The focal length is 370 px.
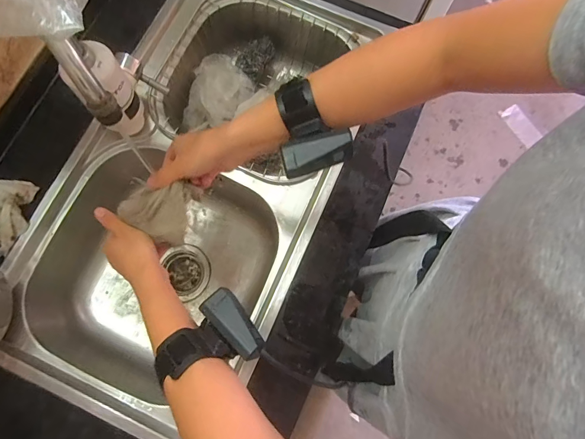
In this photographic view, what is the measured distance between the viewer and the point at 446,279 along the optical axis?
0.302 m

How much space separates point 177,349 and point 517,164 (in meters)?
0.303

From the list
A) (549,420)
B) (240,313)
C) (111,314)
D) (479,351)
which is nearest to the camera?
(549,420)

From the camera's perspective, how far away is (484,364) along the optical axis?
0.204m

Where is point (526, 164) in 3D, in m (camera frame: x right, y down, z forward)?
(0.161, -0.038, 0.266)

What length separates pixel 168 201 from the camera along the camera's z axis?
16.55 inches

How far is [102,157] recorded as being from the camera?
23.50 inches

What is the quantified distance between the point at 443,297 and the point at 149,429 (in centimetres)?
43.1

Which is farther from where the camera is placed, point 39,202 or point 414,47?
point 39,202

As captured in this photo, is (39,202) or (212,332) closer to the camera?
(212,332)

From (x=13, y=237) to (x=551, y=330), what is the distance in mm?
629

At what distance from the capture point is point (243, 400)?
1.024 ft

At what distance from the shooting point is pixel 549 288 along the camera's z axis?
7.32 inches

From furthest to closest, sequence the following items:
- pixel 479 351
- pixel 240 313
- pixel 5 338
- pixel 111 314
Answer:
pixel 111 314
pixel 5 338
pixel 240 313
pixel 479 351

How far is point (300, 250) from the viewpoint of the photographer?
567mm

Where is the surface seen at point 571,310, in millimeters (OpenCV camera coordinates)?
(125, 41, 176)

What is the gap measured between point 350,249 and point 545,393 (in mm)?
404

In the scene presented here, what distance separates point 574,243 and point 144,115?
23.50 inches

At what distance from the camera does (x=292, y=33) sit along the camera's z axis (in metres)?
0.705

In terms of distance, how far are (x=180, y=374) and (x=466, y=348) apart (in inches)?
8.68

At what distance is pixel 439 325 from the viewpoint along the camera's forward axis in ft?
0.880

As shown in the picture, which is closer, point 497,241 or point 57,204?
point 497,241

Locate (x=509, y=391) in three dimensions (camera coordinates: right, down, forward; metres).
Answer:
(0.103, 0.082, 0.186)
